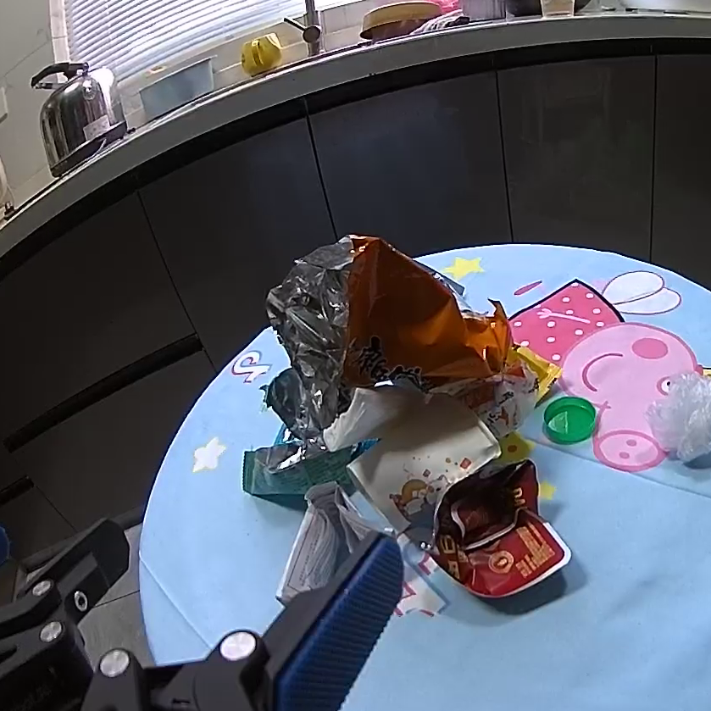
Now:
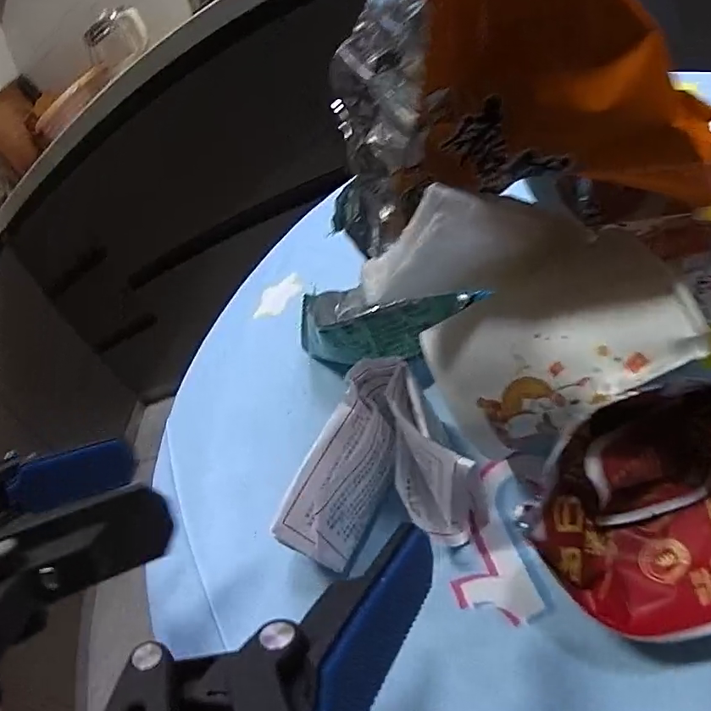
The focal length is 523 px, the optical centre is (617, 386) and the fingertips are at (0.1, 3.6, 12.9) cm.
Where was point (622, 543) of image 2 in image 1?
[477, 557]
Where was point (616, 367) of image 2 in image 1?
[456, 467]
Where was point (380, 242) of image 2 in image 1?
[309, 414]
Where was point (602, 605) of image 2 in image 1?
[474, 587]
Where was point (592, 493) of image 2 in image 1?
[457, 530]
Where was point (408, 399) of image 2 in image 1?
[346, 504]
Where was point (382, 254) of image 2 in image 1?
[327, 425]
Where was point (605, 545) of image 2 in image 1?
[469, 558]
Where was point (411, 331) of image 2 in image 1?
[330, 468]
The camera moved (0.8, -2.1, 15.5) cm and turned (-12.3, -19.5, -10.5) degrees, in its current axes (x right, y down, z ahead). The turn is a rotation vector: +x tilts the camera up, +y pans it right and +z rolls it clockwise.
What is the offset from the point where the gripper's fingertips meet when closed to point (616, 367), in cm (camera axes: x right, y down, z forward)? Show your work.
Same point in image 1: (456, 467)
Lens distortion: too large to triangulate
Depth ~ 15.5 cm
Right of the camera = (x - centre x) * depth / focal length = (616 - 617) * 15.5 / 523 = 0.0 cm
Down from the camera = (y - centre y) * depth / focal length = (367 - 386) * 15.5 / 523 = -0.6 cm
From the fingertips = (right, down, depth) - fingertips = (0.0, -0.6, 15.5) - (0.1, 3.6, 12.9) = (-0.1, -4.2, 2.6) cm
Would closing now pinch that exact spot? no
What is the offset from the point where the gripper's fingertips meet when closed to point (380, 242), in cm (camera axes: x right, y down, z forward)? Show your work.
Same point in image 1: (309, 414)
Lens distortion: too large to triangulate
Depth ~ 13.6 cm
Right of the camera ~ -6.9 cm
Down from the camera ~ -4.1 cm
From the fingertips = (right, down, depth) - fingertips = (-6.9, -4.1, 13.6) - (0.1, 3.6, 12.9) = (-7.0, -7.7, 0.7) cm
Would closing now pinch that exact spot? no
